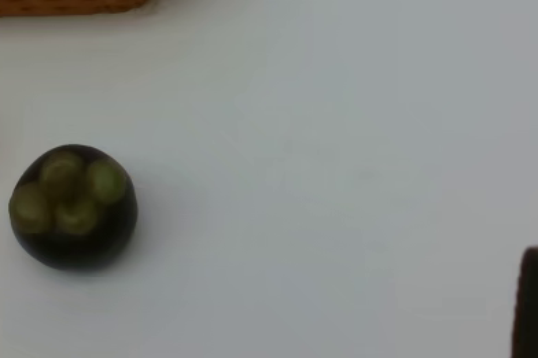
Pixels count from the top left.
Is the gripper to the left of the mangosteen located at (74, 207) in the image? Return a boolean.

false

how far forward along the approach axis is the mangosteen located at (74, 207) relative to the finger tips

23.5 centimetres

